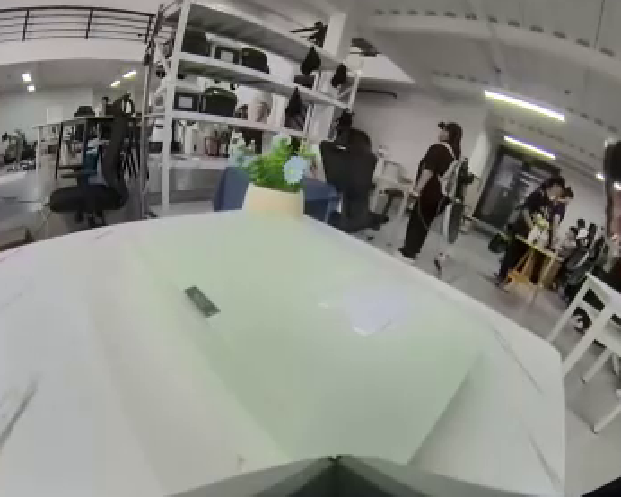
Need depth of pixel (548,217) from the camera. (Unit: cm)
Roughly 258.4 centimetres from the viewpoint.

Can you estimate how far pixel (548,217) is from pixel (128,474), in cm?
My estimate is 382.2 centimetres.

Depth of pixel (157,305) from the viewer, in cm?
26.3 centimetres or so.

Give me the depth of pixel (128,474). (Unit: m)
About 0.106 metres.

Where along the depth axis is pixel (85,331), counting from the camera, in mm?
Roughly 209 millimetres from the viewpoint.

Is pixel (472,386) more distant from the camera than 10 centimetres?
Yes.

